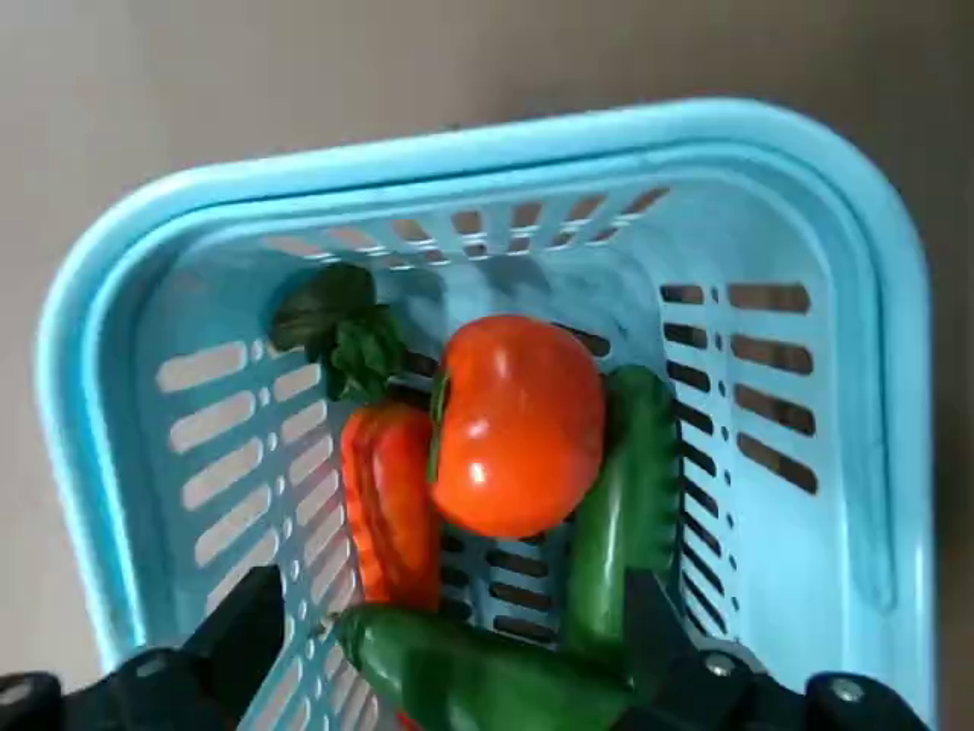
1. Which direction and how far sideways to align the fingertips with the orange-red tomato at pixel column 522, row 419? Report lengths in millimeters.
For the orange-red tomato at pixel column 522, row 419: 20 mm to the right.
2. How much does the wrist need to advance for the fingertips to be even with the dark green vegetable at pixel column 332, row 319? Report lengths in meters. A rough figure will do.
0.09 m.
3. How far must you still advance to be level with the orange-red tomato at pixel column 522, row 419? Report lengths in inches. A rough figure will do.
2 in from the fingertips.
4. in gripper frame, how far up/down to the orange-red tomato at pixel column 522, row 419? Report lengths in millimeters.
The up/down offset of the orange-red tomato at pixel column 522, row 419 from the tool axis, in the gripper frame, is 30 mm up.
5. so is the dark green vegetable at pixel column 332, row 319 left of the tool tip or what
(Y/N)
Y
